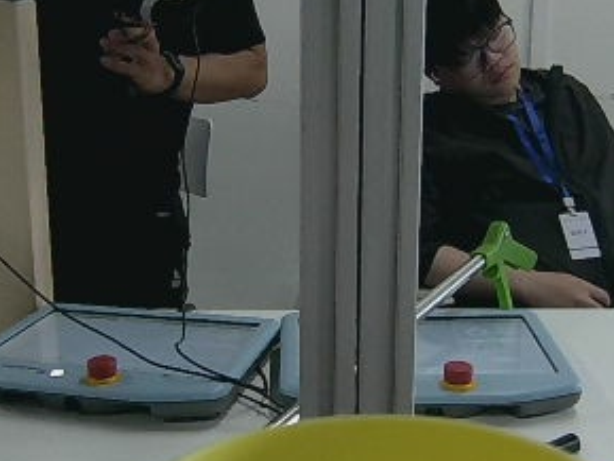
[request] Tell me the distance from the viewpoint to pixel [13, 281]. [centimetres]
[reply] Around 118.7 centimetres
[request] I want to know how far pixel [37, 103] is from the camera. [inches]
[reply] Around 46.7 inches
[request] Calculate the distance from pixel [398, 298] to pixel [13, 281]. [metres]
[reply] Around 0.774 metres
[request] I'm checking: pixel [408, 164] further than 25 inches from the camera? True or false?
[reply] False
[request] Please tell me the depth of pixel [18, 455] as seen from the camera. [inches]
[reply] Around 35.9 inches
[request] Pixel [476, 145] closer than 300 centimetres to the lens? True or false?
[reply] True
